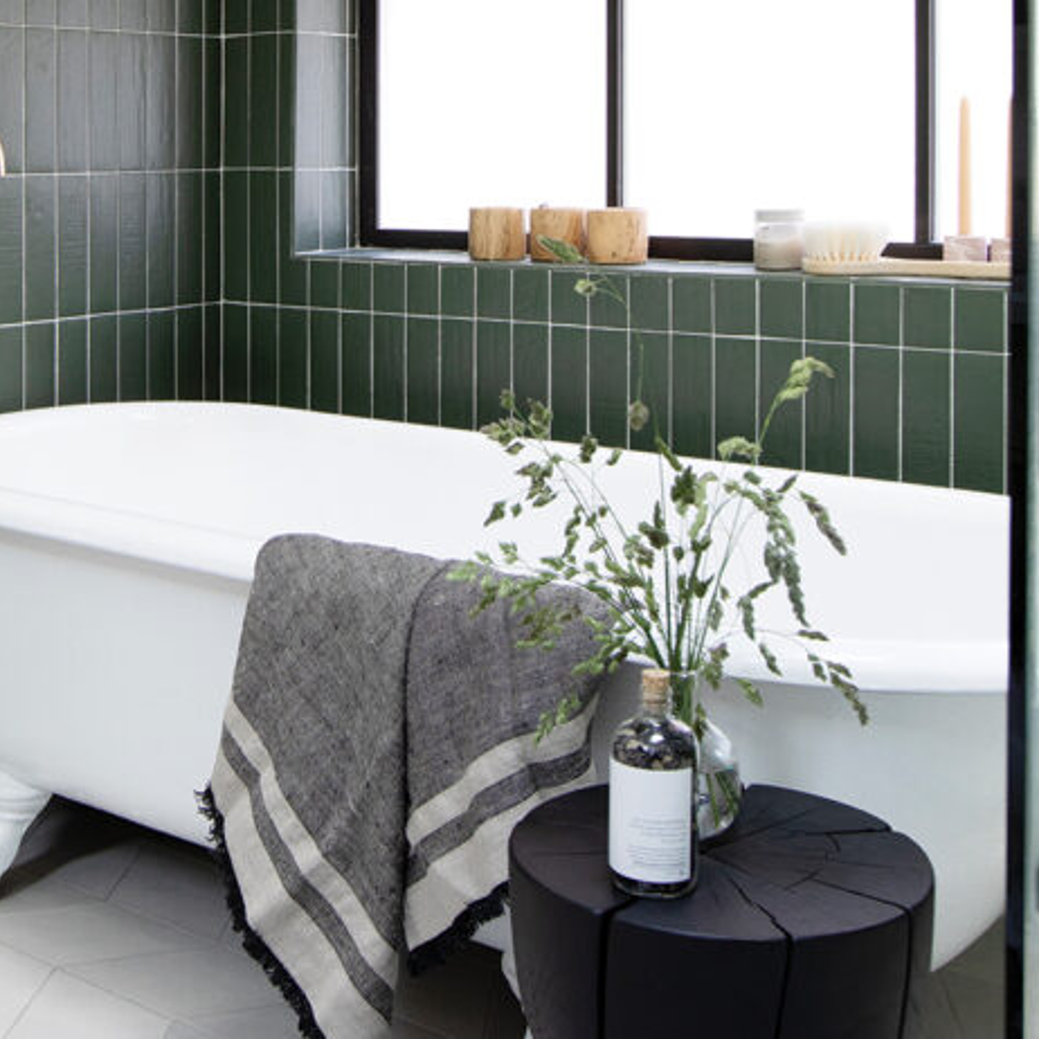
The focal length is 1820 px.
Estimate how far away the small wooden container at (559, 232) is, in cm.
338.9
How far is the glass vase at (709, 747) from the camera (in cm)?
177.1
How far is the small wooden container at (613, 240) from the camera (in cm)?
329.7
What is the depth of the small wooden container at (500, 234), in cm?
346.3
